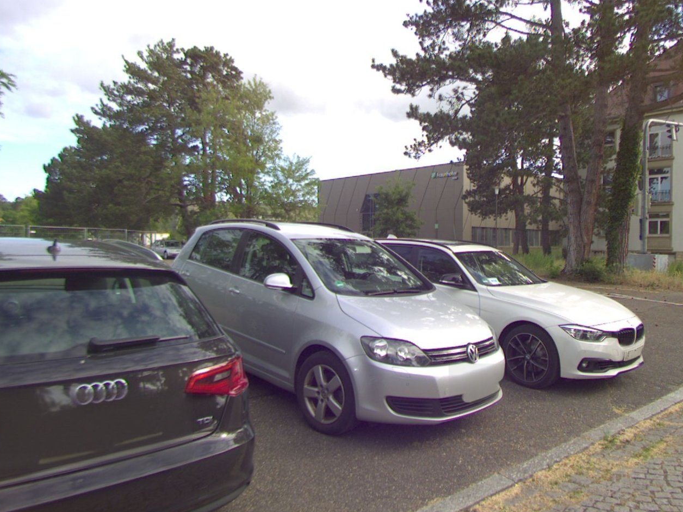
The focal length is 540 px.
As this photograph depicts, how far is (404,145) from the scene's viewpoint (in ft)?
64.9

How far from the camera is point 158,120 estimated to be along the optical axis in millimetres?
45617

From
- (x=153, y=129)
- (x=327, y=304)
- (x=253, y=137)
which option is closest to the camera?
(x=327, y=304)

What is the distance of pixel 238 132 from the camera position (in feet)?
144

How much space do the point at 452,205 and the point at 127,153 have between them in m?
33.1

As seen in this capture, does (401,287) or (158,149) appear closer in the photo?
(401,287)

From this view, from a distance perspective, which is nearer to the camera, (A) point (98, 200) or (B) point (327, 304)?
(B) point (327, 304)

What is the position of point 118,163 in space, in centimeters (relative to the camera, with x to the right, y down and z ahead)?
(-1930, -772, 4758)

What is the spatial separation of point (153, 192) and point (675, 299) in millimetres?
45196

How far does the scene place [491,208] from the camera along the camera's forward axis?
4324 centimetres

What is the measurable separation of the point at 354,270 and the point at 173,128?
43.3m

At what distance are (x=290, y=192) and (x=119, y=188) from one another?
1293cm

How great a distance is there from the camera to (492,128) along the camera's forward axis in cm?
1487

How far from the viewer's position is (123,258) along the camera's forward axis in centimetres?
272

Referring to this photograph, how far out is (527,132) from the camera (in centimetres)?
1601

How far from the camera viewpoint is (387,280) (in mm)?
5269

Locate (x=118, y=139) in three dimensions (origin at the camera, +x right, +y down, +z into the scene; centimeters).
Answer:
(-1955, -985, 4812)

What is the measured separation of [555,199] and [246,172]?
971 inches

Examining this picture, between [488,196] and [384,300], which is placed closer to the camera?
[384,300]

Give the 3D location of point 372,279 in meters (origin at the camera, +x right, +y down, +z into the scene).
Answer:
(0.30, 0.21, 5.11)

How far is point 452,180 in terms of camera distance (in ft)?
194

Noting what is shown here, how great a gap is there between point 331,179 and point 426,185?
60.6ft

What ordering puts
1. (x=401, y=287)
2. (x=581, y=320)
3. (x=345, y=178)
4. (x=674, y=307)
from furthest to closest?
(x=345, y=178), (x=674, y=307), (x=581, y=320), (x=401, y=287)
